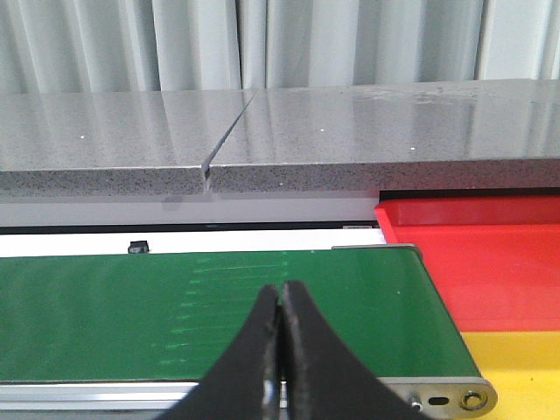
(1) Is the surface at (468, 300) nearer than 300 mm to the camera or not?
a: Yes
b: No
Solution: b
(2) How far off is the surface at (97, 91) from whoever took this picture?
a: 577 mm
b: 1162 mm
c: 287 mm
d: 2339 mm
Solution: b
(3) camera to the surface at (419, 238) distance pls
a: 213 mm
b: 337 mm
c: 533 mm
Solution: c
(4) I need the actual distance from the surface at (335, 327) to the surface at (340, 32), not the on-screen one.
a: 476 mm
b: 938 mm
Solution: b
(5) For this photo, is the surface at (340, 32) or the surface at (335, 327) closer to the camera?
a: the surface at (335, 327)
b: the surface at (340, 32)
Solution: a
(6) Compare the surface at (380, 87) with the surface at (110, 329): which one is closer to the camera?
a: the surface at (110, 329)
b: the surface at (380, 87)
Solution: a
